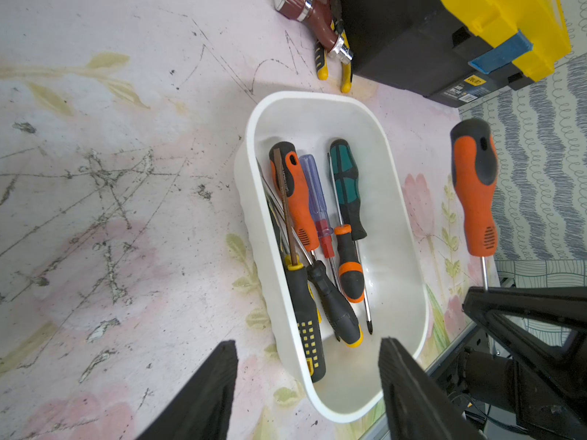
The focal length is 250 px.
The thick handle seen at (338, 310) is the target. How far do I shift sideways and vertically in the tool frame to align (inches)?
right 1.2, down 3.8
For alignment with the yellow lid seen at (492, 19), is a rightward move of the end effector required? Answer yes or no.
yes
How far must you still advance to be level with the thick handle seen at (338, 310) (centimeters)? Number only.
11.1
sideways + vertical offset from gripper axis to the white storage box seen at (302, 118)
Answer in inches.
left 0.2, up 2.3
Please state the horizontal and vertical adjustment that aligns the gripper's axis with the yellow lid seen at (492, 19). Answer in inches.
right 8.1, up 5.7
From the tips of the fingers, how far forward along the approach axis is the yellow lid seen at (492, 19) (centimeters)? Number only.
27.1
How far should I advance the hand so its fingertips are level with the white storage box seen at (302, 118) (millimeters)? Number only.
194
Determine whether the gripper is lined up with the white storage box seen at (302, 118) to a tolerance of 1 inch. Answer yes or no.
no
